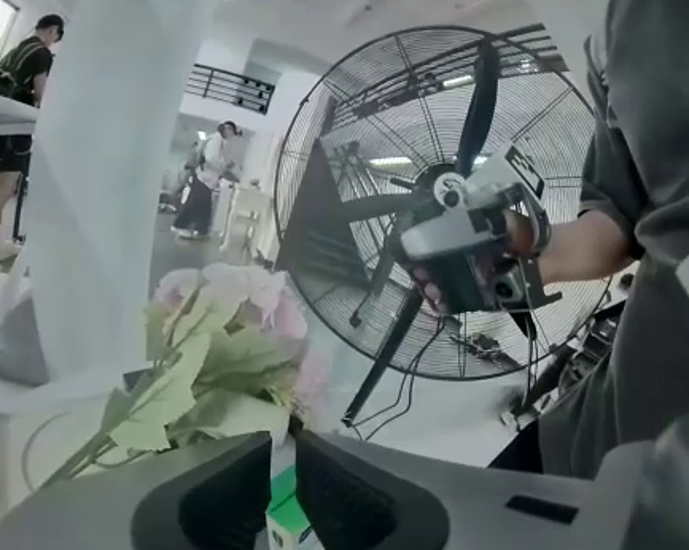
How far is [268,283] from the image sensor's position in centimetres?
14.3

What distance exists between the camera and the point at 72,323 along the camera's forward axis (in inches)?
11.21

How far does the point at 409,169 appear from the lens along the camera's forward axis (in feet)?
1.628

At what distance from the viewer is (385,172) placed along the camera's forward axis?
505 millimetres

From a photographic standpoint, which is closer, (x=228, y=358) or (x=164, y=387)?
(x=164, y=387)

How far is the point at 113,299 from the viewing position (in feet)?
1.077

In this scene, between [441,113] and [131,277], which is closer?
[131,277]

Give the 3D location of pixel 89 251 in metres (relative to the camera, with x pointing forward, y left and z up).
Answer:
(0.283, 0.449, 0.062)

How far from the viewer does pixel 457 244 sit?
191 mm

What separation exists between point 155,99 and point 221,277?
39.5 cm

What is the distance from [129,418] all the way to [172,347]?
1.90 inches

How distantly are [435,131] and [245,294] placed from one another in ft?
1.673

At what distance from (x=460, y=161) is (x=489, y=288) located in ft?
1.068

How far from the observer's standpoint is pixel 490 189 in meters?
0.226

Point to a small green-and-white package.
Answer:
(291, 542)

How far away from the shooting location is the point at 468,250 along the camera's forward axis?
0.196m

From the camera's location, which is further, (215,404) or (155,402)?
(215,404)

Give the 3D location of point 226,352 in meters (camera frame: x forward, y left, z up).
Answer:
(0.123, 0.068, -0.045)
